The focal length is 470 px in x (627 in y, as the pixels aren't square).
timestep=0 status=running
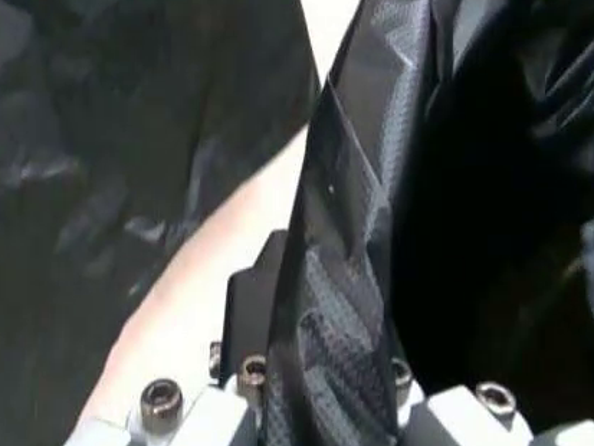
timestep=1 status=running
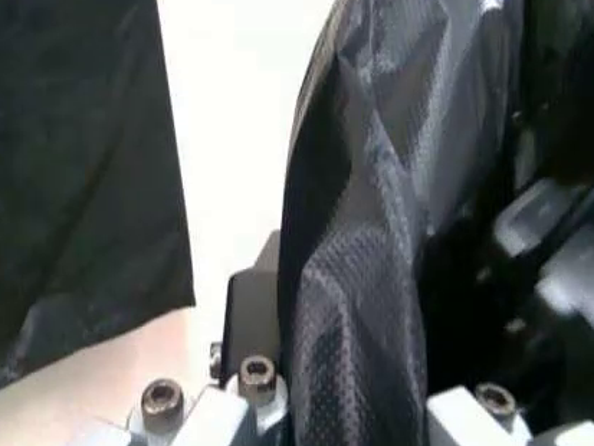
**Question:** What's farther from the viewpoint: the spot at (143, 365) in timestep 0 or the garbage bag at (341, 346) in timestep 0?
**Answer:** Between the spot at (143, 365) in timestep 0 and the garbage bag at (341, 346) in timestep 0, the greater distance from the camera belongs to the spot at (143, 365) in timestep 0.

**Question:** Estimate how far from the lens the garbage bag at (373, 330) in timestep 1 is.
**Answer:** Seen from the camera, the garbage bag at (373, 330) in timestep 1 lies at a depth of 85 millimeters.

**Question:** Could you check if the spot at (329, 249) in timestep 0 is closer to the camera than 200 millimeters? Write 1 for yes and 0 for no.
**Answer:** 1

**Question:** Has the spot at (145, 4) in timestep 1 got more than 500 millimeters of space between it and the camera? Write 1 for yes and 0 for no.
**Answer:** 0

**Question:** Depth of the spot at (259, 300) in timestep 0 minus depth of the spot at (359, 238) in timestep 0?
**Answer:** Compared with the spot at (359, 238) in timestep 0, the spot at (259, 300) in timestep 0 is farther from the lens by 26 millimeters.

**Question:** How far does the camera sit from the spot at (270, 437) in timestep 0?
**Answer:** Judging by eye, the spot at (270, 437) in timestep 0 is 83 millimeters from the camera.

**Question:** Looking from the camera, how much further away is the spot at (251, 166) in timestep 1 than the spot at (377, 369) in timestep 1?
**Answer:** Relative to the spot at (377, 369) in timestep 1, the spot at (251, 166) in timestep 1 is further back by 383 millimeters.

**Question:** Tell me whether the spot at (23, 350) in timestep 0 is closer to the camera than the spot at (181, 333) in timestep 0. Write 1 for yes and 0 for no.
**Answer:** 1

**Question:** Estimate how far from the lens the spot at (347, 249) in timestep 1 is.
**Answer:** Judging by eye, the spot at (347, 249) in timestep 1 is 89 millimeters from the camera.

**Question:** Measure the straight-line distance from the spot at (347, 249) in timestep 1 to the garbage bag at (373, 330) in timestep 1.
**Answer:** The distance of the spot at (347, 249) in timestep 1 from the garbage bag at (373, 330) in timestep 1 is about 12 millimeters.

